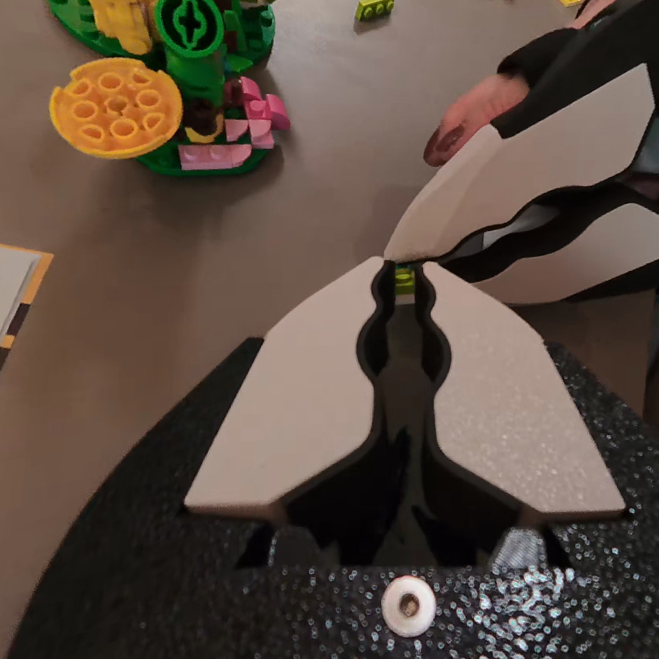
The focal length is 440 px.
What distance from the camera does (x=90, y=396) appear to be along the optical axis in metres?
0.14

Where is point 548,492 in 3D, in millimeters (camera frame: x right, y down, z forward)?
(33, 24, 62)

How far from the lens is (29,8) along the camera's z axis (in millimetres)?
169

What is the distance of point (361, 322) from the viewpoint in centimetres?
10.0

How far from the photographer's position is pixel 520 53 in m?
0.12

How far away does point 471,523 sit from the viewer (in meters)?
0.07

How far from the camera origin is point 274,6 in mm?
199

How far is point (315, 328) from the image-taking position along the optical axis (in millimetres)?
100

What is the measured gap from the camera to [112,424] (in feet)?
0.44

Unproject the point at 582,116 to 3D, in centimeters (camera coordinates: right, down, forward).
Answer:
(7.1, -6.0, 10.8)

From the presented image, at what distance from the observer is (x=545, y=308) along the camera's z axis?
18.0 centimetres

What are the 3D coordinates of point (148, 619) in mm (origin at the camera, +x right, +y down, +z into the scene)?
(-18, 31, 55)
